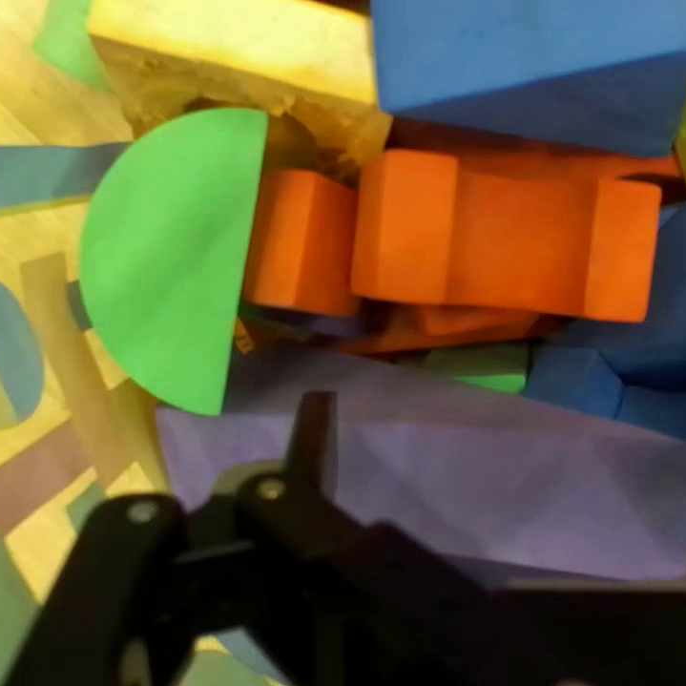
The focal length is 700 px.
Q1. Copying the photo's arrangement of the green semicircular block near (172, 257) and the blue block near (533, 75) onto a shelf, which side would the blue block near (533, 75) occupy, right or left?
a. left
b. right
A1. b

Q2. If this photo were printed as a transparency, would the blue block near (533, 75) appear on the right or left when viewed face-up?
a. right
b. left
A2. a

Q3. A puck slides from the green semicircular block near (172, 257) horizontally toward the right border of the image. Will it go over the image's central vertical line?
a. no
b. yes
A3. b

